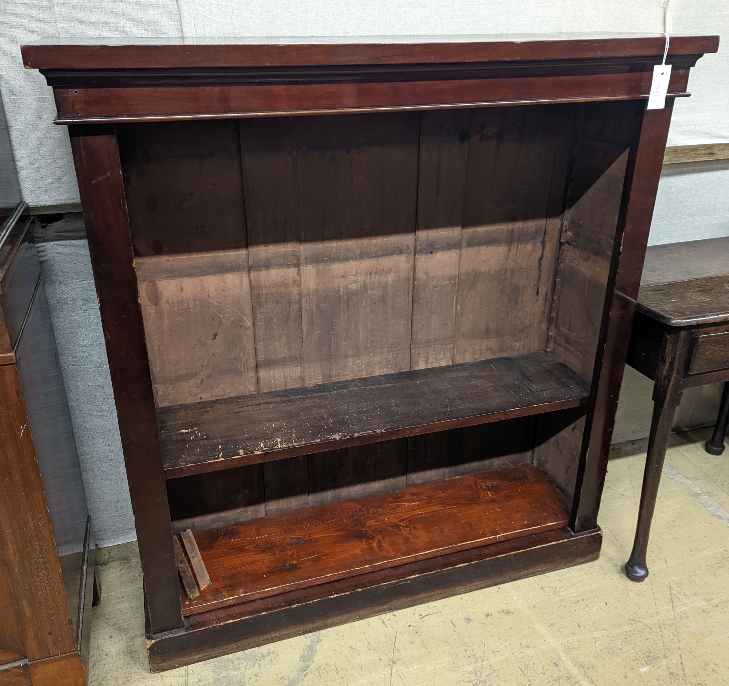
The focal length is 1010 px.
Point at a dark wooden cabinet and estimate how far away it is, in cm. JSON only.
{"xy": [359, 306], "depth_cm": 200.1}
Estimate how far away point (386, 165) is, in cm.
189.1
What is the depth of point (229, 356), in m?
1.957
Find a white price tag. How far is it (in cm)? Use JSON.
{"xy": [659, 87], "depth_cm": 173.9}
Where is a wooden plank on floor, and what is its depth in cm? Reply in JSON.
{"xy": [375, 534], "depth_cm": 209.0}
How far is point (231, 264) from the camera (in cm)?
187.5
